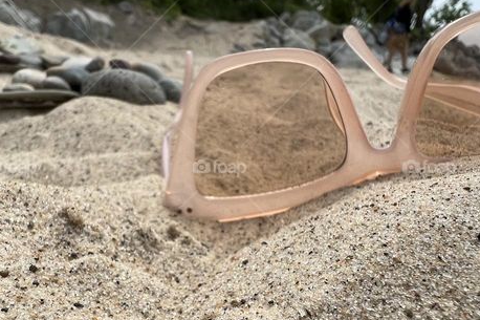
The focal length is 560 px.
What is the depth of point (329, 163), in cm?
17.6
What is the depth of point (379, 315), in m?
0.115
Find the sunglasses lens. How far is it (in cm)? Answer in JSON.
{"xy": [266, 130], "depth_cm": 18.5}
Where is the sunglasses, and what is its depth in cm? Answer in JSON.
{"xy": [323, 134], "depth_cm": 17.8}
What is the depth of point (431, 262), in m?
0.123
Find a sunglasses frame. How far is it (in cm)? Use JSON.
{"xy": [351, 125], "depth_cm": 17.0}
